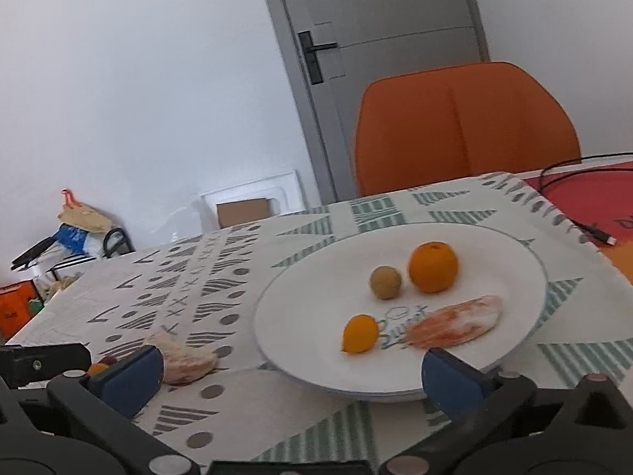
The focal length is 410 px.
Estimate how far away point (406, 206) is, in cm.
49.4
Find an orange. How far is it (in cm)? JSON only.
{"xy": [434, 265], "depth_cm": 29.4}
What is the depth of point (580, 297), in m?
0.24
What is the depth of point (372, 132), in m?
0.74
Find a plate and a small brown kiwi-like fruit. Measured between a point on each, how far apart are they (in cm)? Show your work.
Plate: at (304, 311), depth ≈ 30.9 cm
Small brown kiwi-like fruit: at (386, 282), depth ≈ 31.2 cm
Difference across the image ≈ 6.8 cm
Depth difference = 31.2 − 30.9 = 0.3 cm
Total distance = √(difference across the image² + depth difference²) = √(6.8² + 0.3²) = 6.8 cm
